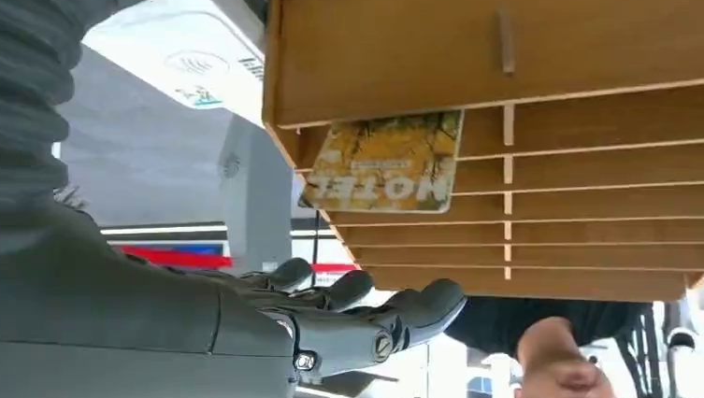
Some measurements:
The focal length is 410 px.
Q1. What distance separates the card near (x=389, y=162) from the camera, in inches?
A1. About 5.5 in

Q2. Which is nearer to us in this shot, the point at (x=335, y=170) or the point at (x=246, y=138)?
A2. The point at (x=335, y=170)

Q3. From the viewpoint of this shot, is the point at (x=482, y=85) under 10 in away? (yes/no)
A3. Yes

Q4. What's the depth to the point at (x=420, y=234), in inches?
A4. About 9.2 in

Q5. Depth comparison between the point at (x=610, y=163) and the point at (x=426, y=156): which is farther?
A5. The point at (x=610, y=163)

Q6. Estimate depth: the point at (x=536, y=381). Answer in inches.
A6. About 27.8 in

Q7. What is the Euclidean distance between the card near (x=389, y=162) and the point at (x=420, y=234), in inches?
A7. About 4.0 in

